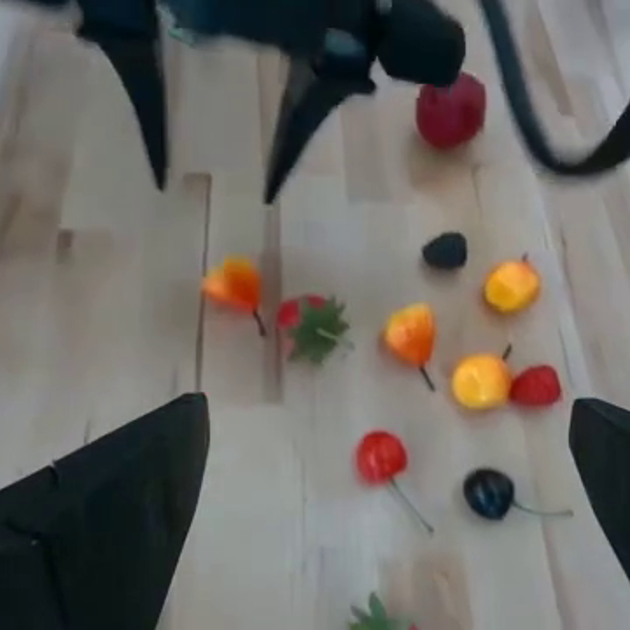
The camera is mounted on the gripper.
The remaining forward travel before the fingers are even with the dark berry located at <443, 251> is 23 cm.
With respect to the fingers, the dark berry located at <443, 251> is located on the right.
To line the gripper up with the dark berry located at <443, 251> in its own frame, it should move 5 cm right and 2 cm down.
